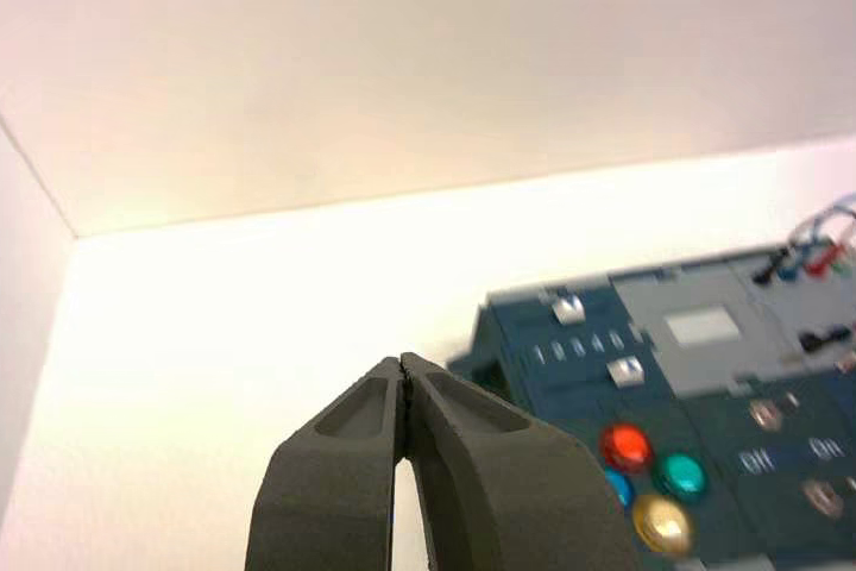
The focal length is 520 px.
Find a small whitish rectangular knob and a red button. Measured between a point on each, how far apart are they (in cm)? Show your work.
Small whitish rectangular knob: at (624, 368), depth ~ 35.0 cm
Red button: at (624, 446), depth ~ 32.3 cm
Difference across the image ~ 4.7 cm
Depth difference = 35.0 - 32.3 = 2.7 cm
Straight-line distance = sqrt(difference across the image**2 + depth difference**2) = sqrt(4.7**2 + 2.7**2) = 5.4 cm
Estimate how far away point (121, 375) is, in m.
0.46
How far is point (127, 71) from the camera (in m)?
0.44
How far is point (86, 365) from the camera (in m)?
0.47
